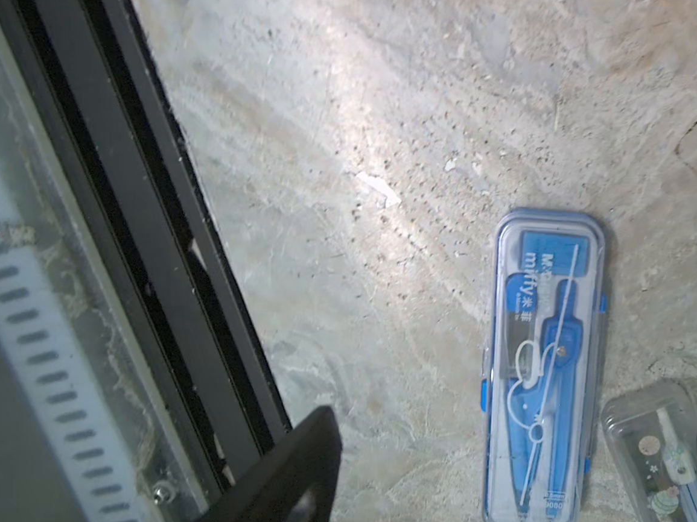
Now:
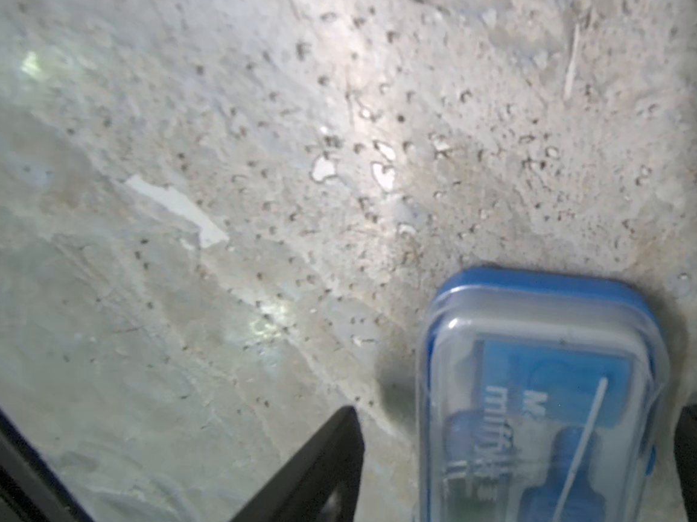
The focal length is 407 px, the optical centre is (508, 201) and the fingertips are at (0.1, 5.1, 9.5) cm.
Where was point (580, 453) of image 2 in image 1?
[567, 293]
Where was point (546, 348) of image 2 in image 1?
[551, 233]
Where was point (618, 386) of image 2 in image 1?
[583, 252]
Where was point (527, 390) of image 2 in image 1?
[543, 259]
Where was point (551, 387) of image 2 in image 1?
[554, 253]
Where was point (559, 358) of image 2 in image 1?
[557, 238]
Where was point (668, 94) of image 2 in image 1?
[596, 128]
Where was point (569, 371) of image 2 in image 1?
[562, 245]
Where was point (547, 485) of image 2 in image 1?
[554, 315]
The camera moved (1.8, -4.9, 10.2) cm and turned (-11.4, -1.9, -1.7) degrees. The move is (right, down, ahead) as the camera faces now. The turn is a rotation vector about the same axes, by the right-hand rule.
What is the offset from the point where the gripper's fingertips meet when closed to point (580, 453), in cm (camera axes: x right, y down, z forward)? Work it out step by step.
Match in image 1: (567, 293)
Lens distortion: small
Without the rotation = (567, 293) rotated by (11.4, 1.9, 1.7) degrees = (578, 213)
Shift in y = 213 - 453 = -240 px
Pixels from centre = 213 - 201 = 12 px
Depth = (focal length * move down - pixels from centre * move ahead) / shift = (407 * (-4.9) - 12 * 10.2) / (-240) = (-1994.3 - 122.4) / (-240) = -2116.7 / (-240) = 8.8 cm
Right of the camera: about 1.5 cm
Down from the camera: about 5.1 cm
Offset = (right, down, depth) - fingertips = (1.5, 5.1, 8.8) - (0.1, 5.1, 9.5) = (1.4, 0.0, -0.7) cm
If I closed now, would that point be between the fingertips? yes
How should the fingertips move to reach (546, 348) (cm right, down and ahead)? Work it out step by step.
Match in image 1: (551, 233)
Lens distortion: small
Without the rotation = (551, 233) rotated by (11.4, 1.9, 1.7) degrees = (565, 153)
Shift in y = 153 - 348 = -195 px
Pixels from centre = 153 - 201 = -48 px
Depth = (focal length * move down - pixels from centre * move ahead) / shift = (407 * (-4.9) - (-48) * 10.2) / (-195) = (-1994.3 - (-489.6)) / (-195) = -1504.7 / (-195) = 7.7 cm
Right of the camera: about 0.7 cm
Down from the camera: about 2.6 cm
Offset = (right, down, depth) - fingertips = (0.7, 2.6, 7.7) - (0.1, 5.1, 9.5) = (0.6, -2.5, -1.8) cm
If I closed now, would that point be between the fingertips? no
